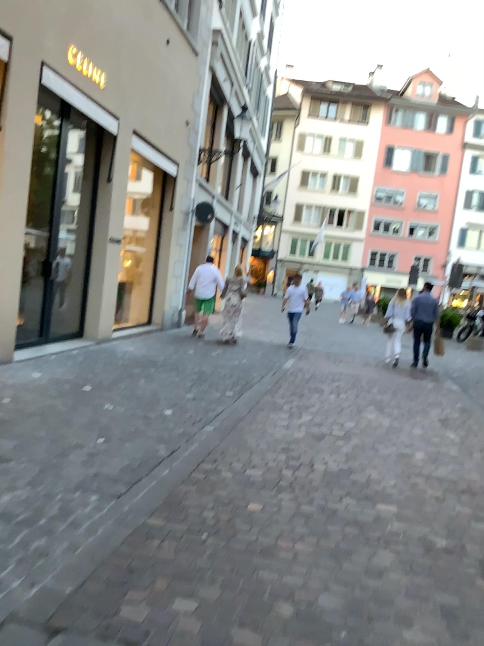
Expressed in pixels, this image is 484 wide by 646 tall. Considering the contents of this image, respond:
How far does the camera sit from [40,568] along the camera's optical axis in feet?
7.84

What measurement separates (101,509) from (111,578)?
0.67 m

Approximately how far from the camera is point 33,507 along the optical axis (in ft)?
9.64

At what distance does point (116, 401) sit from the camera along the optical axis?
472 cm

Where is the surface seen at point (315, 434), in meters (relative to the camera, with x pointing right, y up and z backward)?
(0.65, -1.03, -4.70)

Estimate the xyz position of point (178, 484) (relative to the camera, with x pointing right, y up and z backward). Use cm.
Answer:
(-40, -109, -346)

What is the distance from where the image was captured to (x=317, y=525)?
311 centimetres

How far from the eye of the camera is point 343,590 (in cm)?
245

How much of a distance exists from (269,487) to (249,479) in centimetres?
16

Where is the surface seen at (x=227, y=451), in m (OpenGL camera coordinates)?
(-0.11, -1.04, -4.10)

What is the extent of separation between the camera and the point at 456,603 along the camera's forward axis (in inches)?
95.7

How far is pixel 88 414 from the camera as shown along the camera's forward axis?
435 cm

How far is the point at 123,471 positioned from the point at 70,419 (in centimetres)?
90

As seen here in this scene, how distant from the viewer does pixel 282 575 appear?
2.52 m

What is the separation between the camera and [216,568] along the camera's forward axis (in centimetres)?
251
